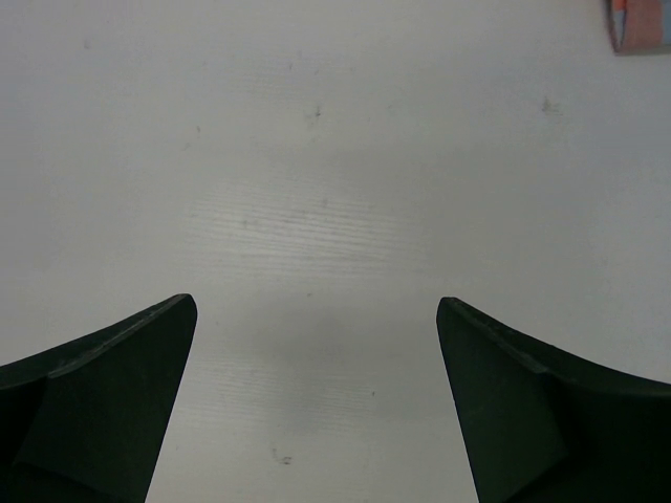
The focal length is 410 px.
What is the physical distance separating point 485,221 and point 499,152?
5.8 cm

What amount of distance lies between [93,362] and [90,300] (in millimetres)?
259

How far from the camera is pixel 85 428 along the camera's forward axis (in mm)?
84

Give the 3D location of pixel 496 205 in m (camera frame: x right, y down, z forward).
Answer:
(0.133, -0.042, 0.328)

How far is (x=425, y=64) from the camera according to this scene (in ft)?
1.09

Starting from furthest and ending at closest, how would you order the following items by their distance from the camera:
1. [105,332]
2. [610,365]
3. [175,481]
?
1. [610,365]
2. [175,481]
3. [105,332]

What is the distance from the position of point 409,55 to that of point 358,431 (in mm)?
304

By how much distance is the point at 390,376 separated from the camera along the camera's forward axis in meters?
0.32

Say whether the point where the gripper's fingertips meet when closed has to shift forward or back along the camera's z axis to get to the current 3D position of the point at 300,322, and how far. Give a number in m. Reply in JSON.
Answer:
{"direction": "forward", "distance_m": 0.168}

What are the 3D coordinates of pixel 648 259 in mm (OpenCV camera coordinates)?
(262, 1, 334)

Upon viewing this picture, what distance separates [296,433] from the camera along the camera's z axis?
1.030 ft

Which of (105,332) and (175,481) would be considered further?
(175,481)

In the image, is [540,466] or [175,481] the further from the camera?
[175,481]

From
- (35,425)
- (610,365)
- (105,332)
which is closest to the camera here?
(35,425)

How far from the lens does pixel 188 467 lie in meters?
0.31

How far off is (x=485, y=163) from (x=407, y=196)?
2.76 inches

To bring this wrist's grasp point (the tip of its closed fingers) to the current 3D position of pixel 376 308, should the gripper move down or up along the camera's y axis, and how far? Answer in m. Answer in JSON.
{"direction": "down", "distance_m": 0.022}

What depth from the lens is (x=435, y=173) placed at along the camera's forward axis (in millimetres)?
327

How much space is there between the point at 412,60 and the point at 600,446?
33.3 cm

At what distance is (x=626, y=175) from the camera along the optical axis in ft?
1.10

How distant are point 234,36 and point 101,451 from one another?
0.33 m

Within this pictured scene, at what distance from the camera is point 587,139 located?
33.6 centimetres

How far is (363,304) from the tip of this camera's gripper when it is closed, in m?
0.17

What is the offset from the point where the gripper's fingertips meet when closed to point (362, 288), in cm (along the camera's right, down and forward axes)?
(3.0, 0.7, 17.1)

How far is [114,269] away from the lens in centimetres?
31.1

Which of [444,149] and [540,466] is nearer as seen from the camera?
[540,466]

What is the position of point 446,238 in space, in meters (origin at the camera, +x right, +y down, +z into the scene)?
(0.091, -0.016, 0.325)
